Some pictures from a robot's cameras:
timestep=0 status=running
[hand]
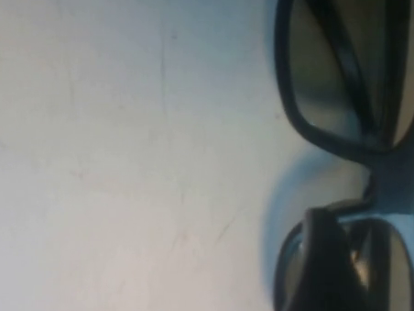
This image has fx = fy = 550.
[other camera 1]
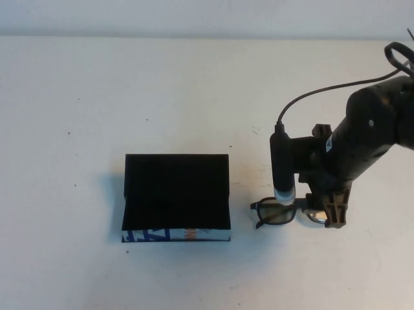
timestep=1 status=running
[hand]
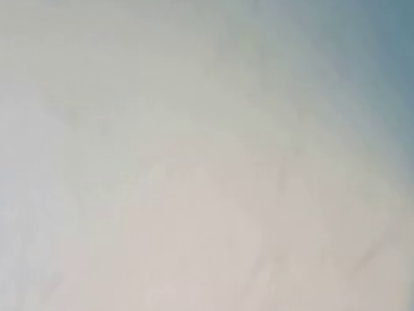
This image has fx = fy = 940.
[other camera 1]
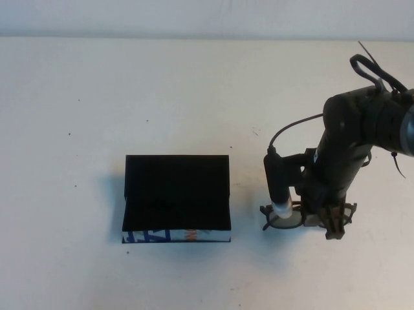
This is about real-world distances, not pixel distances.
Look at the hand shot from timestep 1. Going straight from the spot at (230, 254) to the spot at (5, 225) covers 3 cm.
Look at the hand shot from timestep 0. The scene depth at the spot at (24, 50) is 16 cm.
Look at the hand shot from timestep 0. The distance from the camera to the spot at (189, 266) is 19 cm.
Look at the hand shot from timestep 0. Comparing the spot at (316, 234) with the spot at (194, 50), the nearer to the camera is the spot at (316, 234).
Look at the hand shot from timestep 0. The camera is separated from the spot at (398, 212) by 17 cm.
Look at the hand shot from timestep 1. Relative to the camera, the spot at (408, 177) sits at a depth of 14 cm.
